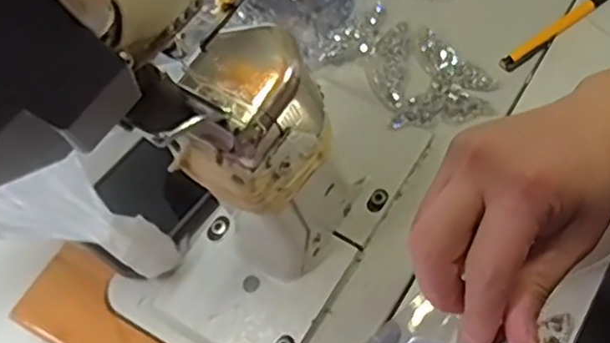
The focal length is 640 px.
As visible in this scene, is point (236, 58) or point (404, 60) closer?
point (236, 58)

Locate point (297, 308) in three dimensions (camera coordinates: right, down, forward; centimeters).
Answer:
(-0.1, 8.8, 43.6)

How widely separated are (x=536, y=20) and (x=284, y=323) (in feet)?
1.006

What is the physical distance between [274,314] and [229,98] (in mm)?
185

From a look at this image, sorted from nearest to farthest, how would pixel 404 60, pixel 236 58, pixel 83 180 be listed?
pixel 236 58, pixel 83 180, pixel 404 60

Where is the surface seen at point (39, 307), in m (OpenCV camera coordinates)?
(-0.166, 0.088, 0.489)

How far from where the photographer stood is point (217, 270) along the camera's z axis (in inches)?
18.07

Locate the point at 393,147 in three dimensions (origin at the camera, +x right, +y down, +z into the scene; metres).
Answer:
(0.066, -0.018, 0.467)

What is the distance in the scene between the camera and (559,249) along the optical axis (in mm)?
249

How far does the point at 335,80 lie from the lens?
1.632ft

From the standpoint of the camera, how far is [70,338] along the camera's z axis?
47.8 centimetres

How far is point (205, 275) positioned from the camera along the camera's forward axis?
1.510ft

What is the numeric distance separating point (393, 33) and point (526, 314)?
0.291 m

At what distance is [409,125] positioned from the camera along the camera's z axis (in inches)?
18.47

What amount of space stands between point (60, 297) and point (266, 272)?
0.140 metres

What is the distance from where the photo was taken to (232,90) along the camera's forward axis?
1.003 ft

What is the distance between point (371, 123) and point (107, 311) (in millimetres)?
216

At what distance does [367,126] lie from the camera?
0.473 metres

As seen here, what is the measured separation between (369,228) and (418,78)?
123mm

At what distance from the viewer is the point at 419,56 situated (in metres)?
0.492

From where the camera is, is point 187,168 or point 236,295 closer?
point 187,168

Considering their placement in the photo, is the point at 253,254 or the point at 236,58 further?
the point at 253,254

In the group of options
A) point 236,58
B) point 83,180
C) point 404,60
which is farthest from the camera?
point 404,60
